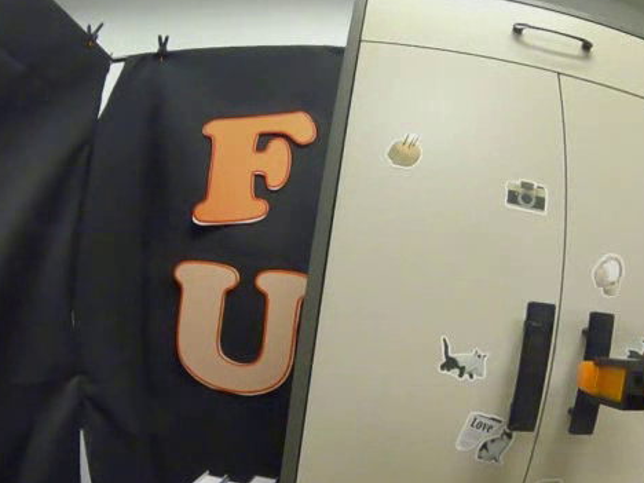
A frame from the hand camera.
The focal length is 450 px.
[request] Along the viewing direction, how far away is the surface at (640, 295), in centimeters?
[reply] 40.6 centimeters
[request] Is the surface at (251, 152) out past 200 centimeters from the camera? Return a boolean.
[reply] False
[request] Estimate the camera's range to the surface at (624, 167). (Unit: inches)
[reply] 17.4 inches
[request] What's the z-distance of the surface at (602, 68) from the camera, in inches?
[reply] 18.8 inches
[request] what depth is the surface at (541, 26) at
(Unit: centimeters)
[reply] 49.8 centimeters
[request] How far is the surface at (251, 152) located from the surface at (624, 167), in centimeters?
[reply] 77.7 centimeters
